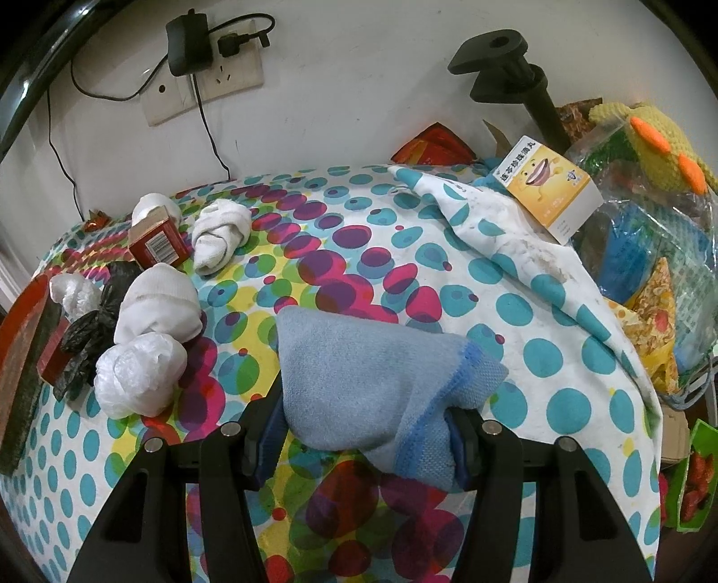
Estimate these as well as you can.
Input: Distance from camera to the spot at pixel (558, 436): does it exceed 4 cm?
Output: yes
Input: depth of the spot at pixel (330, 495)
No need to be exact.
Output: Close to 9 cm.
Input: Please determine how far apart the spot at pixel (330, 495) and the spot at pixel (439, 362) are. No need to be exact.
Output: Straight line: 7 cm.
Input: What's the camera's distance to the spot at pixel (439, 362)? No need to be exact.
Output: The camera is 9 cm from the spot at pixel (439, 362).
Input: Roughly how far is the spot at pixel (393, 98) from the spot at pixel (317, 501) in the actual scene? No need to be exact.
Output: Around 33 cm.
